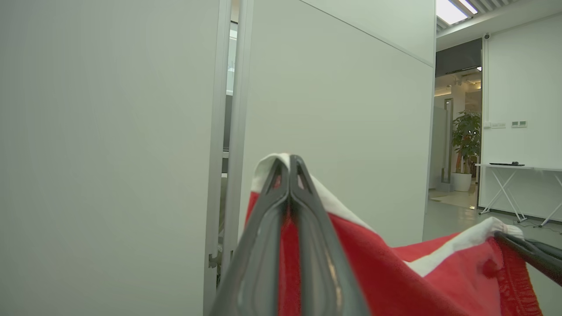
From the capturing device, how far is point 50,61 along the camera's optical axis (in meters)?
0.380

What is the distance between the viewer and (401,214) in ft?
3.110

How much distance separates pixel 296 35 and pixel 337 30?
0.599 ft

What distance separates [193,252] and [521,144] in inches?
148.41

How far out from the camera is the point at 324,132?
2.363 ft

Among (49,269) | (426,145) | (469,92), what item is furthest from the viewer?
(469,92)

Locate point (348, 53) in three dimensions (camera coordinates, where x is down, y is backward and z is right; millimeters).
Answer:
(-352, -766, 241)

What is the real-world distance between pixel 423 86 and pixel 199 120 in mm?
1034

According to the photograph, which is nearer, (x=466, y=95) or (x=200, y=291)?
(x=200, y=291)

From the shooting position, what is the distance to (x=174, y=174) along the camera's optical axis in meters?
0.503

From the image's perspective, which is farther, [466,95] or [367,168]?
[466,95]

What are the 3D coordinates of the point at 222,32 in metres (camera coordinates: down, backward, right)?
(-0.308, -0.551, -0.154)

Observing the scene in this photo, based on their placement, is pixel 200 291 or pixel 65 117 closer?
pixel 65 117

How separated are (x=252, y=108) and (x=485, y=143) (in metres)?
3.678

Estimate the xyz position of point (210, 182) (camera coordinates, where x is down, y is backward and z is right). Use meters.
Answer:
(0.081, -0.544, -0.181)

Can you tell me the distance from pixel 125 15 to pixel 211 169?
390 mm

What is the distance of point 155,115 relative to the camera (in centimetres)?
48.0

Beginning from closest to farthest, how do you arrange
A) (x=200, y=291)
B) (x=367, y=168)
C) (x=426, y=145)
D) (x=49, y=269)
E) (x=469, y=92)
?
(x=49, y=269) < (x=200, y=291) < (x=367, y=168) < (x=426, y=145) < (x=469, y=92)

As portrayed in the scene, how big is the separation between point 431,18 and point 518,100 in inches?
106.24

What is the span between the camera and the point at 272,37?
24.26 inches

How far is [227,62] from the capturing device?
0.562 meters

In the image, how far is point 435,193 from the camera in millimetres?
3650

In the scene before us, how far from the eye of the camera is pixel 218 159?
554 mm
